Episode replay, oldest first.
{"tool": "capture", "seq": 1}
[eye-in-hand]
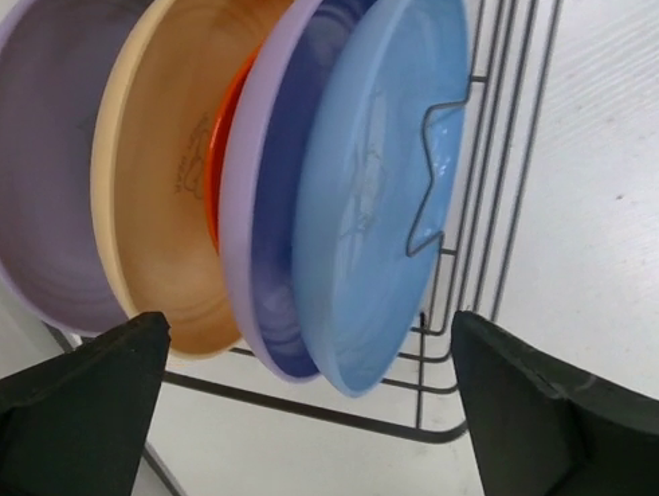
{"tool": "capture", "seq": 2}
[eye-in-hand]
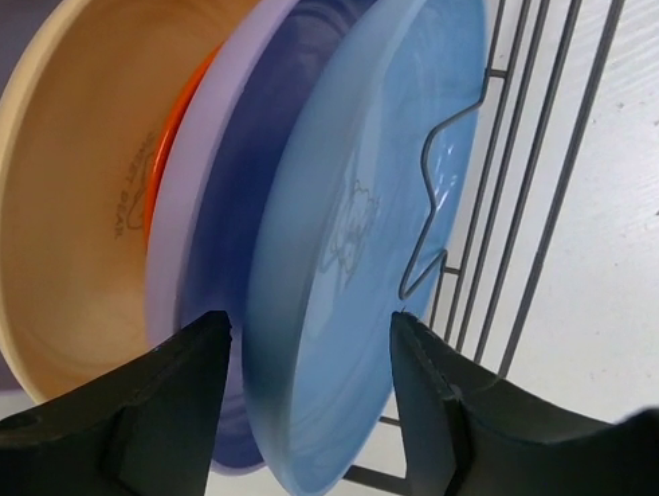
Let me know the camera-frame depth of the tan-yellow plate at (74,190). 17.3cm.
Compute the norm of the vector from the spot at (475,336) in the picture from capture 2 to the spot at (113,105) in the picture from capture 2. 25.5cm.
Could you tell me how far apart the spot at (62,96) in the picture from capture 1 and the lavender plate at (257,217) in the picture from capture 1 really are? 13.8cm.
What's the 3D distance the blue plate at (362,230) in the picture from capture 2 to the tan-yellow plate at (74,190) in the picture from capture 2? 10.8cm.
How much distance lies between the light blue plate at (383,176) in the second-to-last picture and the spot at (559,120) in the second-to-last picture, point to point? 13.7cm.
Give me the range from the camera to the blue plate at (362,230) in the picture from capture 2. 21.6cm.
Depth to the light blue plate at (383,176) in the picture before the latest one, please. 26.1cm.
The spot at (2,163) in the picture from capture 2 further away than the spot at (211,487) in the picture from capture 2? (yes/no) No.
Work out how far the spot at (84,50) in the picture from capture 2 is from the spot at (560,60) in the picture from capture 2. 21.0cm.
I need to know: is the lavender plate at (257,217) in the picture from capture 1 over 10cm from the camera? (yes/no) Yes.
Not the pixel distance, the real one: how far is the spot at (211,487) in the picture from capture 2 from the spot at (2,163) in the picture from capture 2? 45.0cm.
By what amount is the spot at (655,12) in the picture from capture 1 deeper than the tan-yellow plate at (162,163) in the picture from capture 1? 6.0cm.
